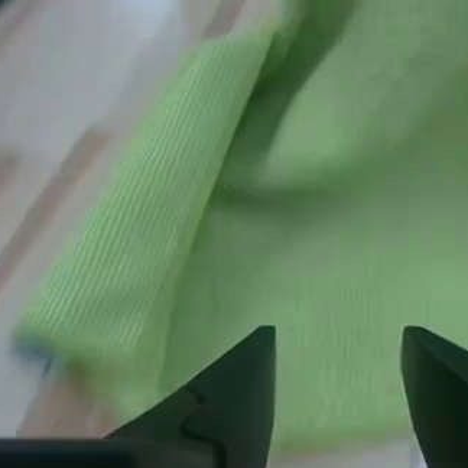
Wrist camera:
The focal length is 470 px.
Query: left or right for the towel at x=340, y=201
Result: right
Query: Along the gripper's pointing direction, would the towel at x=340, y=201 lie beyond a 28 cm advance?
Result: nope
